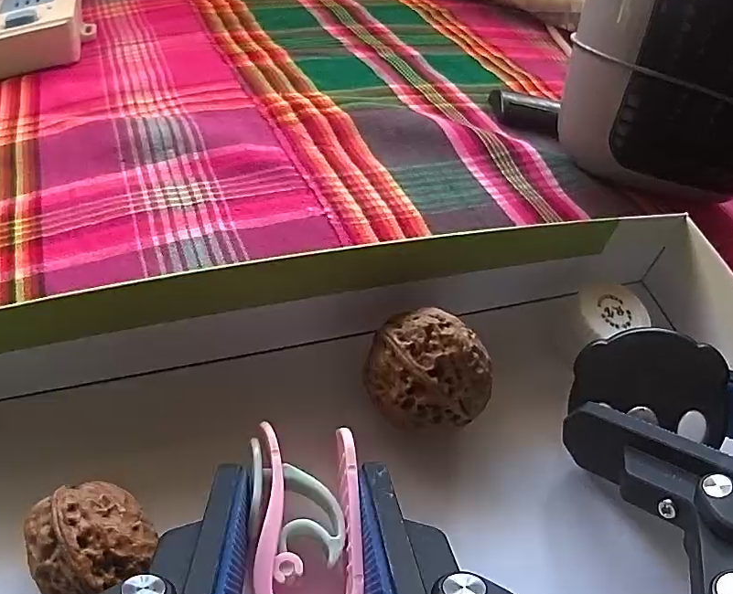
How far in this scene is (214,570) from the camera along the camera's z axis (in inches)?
3.04

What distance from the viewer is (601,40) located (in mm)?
197

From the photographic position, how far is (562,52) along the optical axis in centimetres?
35.6

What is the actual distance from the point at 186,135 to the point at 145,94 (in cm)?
4.6

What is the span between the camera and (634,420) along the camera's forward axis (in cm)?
12.6

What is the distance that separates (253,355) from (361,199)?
80mm

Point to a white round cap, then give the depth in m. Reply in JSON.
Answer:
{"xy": [616, 311], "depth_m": 0.160}

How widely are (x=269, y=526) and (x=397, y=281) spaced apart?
7.2cm

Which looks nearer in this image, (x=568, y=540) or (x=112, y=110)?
(x=568, y=540)

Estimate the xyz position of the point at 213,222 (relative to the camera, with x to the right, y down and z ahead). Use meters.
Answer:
(-0.050, -0.025, 0.182)

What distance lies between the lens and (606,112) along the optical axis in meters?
0.212

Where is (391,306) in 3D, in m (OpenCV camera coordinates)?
(0.007, 0.003, 0.154)

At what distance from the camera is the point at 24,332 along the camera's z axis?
4.42 inches

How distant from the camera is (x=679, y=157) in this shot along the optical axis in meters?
0.222

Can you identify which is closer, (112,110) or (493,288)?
(493,288)

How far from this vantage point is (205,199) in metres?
0.189

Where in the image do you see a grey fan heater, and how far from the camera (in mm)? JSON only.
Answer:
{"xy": [689, 68], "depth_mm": 192}

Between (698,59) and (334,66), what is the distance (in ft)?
0.578
